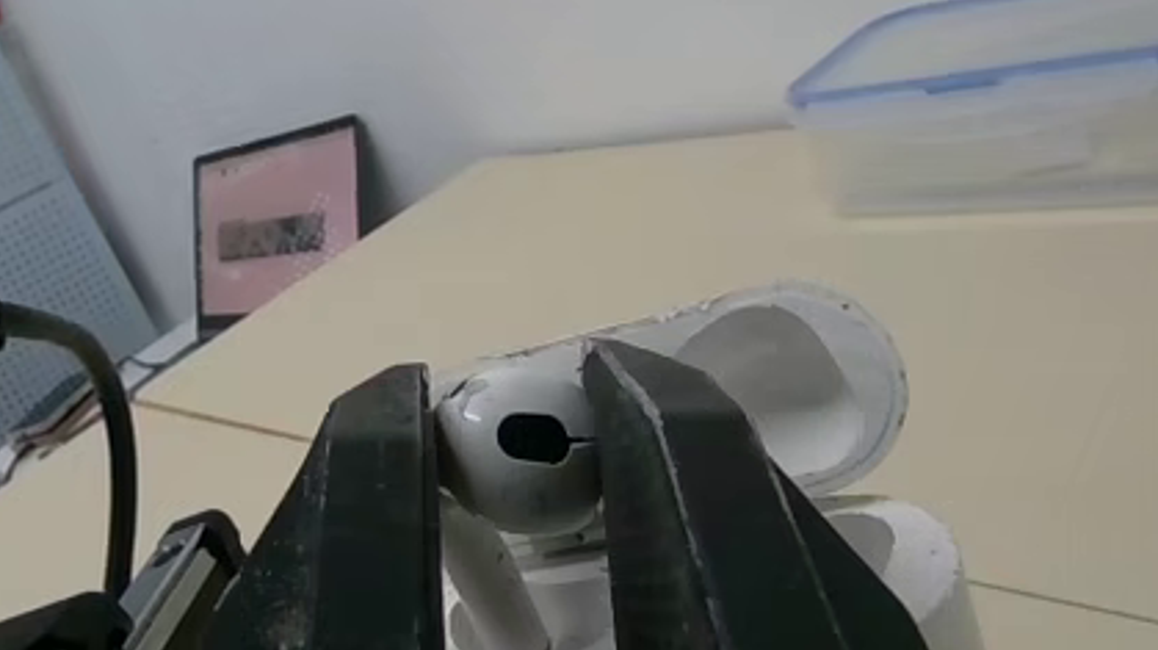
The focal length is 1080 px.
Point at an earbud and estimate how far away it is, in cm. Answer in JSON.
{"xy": [518, 430], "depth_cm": 9.5}
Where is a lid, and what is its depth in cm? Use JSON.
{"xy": [965, 29], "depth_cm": 59.4}
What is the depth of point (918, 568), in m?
0.101
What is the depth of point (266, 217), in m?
1.075
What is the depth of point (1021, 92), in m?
0.478
